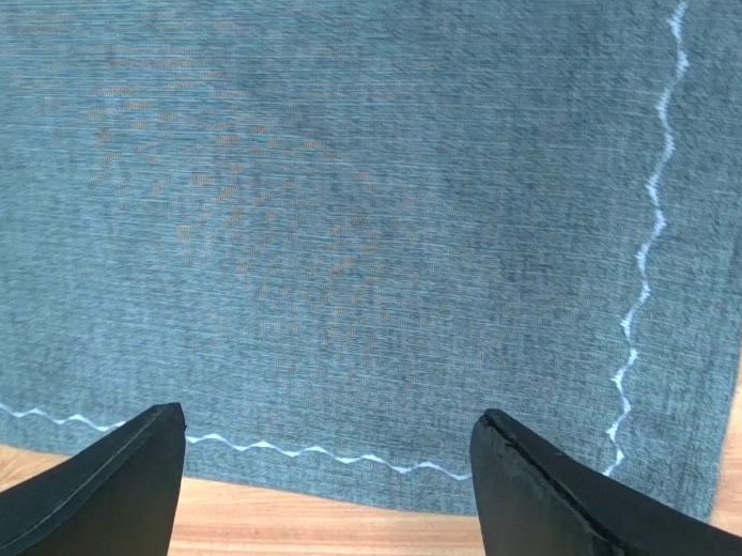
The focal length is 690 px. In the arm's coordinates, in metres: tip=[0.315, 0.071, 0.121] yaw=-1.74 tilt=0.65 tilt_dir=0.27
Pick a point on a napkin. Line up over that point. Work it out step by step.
Napkin: at (213, 200)
Going straight down, the gripper lands at: (420, 301)
Gap right in the image ≈ -0.080 m
Gap up in the image ≈ 0.034 m
Image right, in the arm's axes = (cos(yaw), sin(yaw)) = (cos(-1.74), sin(-1.74)) = (-0.168, -0.986)
Image up, in the arm's axes = (-sin(yaw), cos(yaw)) = (0.986, -0.168)
Move = gap right × image right + gap up × image up = -0.080 × (-0.168, -0.986) + 0.034 × (0.986, -0.168) = (0.047, 0.073) m
Goal = tip + move = (0.315, 0.071) + (0.047, 0.073) = (0.362, 0.144) m
Length of the move = √(0.047² + 0.073²) = 0.087 m
Lined up before moving (within 0.02 m)? 0.087 ≥ 0.02, so no
